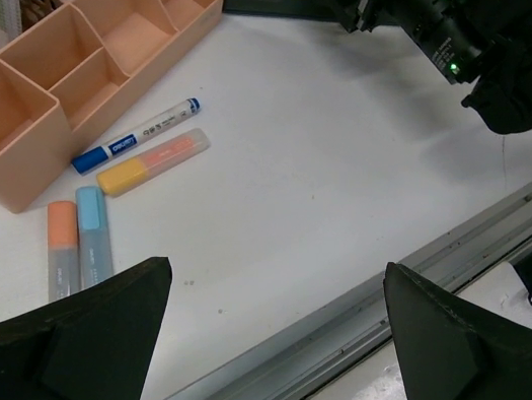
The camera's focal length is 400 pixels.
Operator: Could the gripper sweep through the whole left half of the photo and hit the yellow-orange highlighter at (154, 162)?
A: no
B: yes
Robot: B
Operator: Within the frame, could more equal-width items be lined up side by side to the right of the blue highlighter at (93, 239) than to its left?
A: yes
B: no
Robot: A
